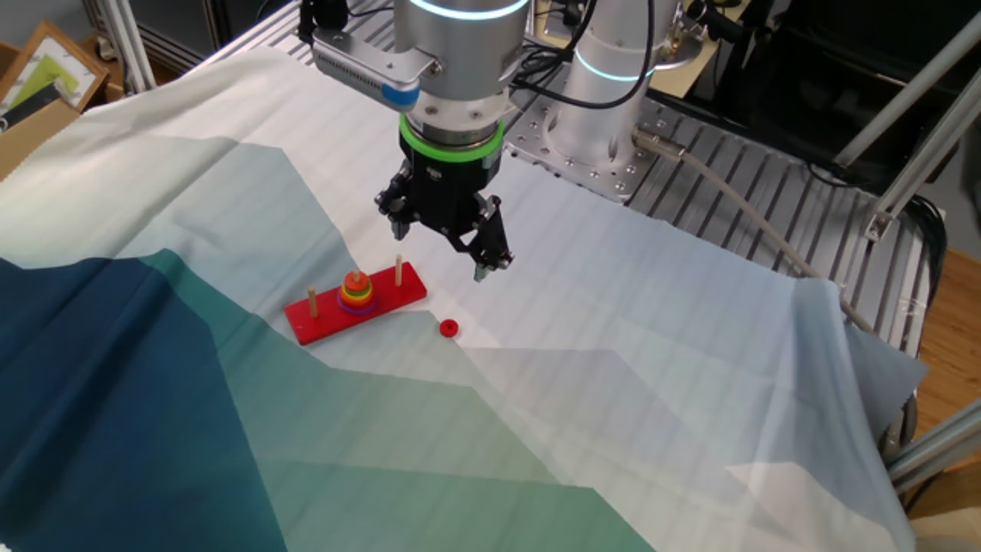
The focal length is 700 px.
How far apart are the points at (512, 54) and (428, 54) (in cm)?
6.2
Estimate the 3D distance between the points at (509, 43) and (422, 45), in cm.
6.2
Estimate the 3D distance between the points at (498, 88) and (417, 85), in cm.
6.1
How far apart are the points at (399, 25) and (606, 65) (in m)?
0.574
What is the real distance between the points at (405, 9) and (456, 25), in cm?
4.1
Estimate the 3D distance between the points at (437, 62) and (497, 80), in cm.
4.9
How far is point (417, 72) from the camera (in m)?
0.509
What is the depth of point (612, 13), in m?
0.949
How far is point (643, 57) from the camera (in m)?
0.993
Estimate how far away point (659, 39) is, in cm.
98.1
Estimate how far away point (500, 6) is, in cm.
46.1
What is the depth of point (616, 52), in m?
0.985
